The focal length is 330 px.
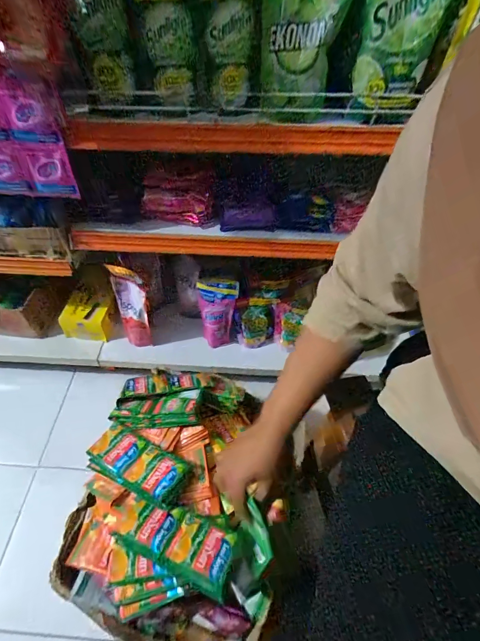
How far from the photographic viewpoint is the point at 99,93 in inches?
19.70

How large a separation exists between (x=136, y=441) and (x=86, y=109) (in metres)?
0.54

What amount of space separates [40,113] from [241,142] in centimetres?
30.8

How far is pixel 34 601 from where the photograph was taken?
627 mm

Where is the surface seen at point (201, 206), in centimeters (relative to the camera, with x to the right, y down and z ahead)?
(-7.9, -22.8, 68.3)

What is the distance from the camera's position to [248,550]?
0.47 m

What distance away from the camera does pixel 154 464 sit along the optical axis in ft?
1.74

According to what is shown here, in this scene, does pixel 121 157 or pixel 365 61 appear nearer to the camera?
pixel 365 61

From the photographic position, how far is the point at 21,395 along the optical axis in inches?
36.07

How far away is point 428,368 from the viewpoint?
341 mm

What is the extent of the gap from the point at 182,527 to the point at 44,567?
0.45 meters

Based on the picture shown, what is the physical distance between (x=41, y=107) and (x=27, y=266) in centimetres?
33.8

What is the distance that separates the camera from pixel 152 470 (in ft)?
1.71

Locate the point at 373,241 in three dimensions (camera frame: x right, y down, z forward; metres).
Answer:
(0.115, -0.068, 0.300)

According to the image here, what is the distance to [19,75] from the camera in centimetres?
44.5

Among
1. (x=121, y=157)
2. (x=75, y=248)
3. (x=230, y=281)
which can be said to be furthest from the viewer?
(x=230, y=281)

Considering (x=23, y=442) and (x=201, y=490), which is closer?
(x=201, y=490)

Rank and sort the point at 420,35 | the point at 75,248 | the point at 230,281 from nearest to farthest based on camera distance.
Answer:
the point at 420,35 → the point at 75,248 → the point at 230,281

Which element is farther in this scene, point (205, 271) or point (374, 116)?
point (205, 271)

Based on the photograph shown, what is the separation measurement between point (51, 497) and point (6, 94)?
79.7 cm

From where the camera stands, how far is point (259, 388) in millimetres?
1016

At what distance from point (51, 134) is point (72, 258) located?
0.25 metres

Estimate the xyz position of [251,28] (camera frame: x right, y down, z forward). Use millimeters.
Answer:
(15, -407, 489)
